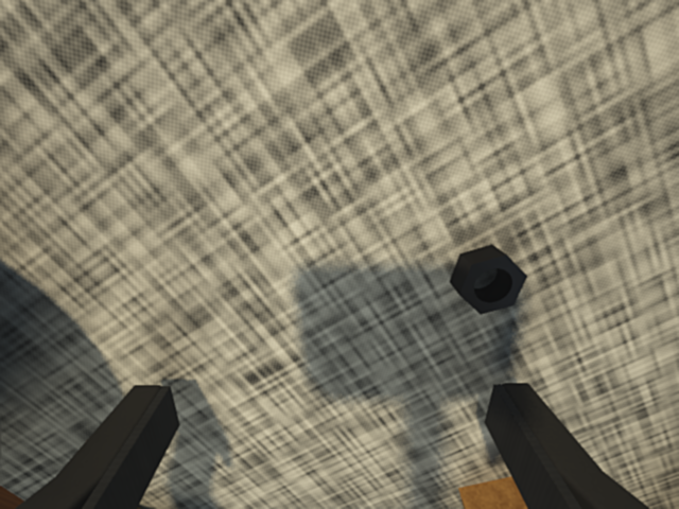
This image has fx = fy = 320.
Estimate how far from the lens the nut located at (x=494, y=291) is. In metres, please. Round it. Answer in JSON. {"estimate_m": 0.09}
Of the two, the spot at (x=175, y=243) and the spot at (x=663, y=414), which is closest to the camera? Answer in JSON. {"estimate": "spot at (x=175, y=243)"}
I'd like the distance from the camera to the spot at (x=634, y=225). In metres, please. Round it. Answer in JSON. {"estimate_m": 0.09}
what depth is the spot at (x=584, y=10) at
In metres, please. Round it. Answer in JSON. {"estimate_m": 0.07}
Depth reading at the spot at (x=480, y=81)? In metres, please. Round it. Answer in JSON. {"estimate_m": 0.08}
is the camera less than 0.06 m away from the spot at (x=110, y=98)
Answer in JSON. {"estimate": false}
